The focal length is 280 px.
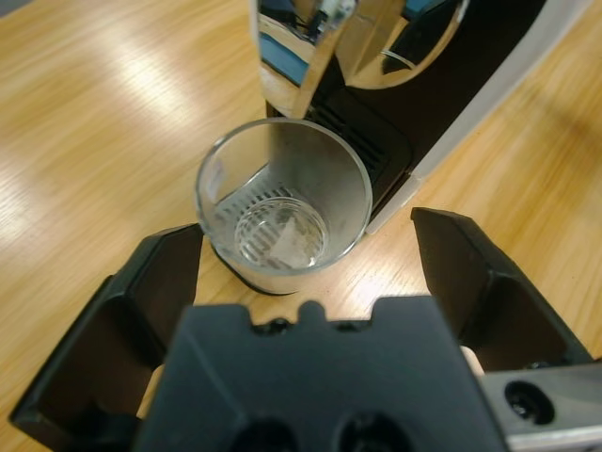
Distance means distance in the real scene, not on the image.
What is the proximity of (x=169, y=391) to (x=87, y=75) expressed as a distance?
0.32m

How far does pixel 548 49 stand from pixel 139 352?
0.14m

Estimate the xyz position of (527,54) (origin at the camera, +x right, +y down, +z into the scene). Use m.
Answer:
(0.054, -0.046, 0.066)

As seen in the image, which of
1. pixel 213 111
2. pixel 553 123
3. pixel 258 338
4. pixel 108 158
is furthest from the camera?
pixel 553 123

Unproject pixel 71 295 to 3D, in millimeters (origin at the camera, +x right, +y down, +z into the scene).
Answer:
(-162, 35, 190)

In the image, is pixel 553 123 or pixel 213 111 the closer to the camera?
pixel 213 111

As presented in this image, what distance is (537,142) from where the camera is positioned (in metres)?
0.29

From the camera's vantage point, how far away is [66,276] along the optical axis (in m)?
0.19

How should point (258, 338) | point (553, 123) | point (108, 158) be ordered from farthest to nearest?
point (553, 123) → point (108, 158) → point (258, 338)

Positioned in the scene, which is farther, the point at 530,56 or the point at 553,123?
the point at 553,123

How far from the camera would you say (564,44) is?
35.4 centimetres

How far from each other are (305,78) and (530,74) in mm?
390

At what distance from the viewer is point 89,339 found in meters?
0.07

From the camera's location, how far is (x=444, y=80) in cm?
8.0

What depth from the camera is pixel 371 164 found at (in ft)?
0.43

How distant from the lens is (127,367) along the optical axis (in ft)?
0.25

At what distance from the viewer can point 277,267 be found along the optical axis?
18.4 centimetres

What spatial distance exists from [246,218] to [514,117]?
306mm

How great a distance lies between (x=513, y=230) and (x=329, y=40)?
25.9 centimetres

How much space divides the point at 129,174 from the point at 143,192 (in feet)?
0.07

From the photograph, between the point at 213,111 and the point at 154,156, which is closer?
the point at 154,156

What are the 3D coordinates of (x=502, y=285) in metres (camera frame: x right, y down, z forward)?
(0.052, 0.011, 0.074)

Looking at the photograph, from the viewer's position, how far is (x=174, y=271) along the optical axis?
97 millimetres
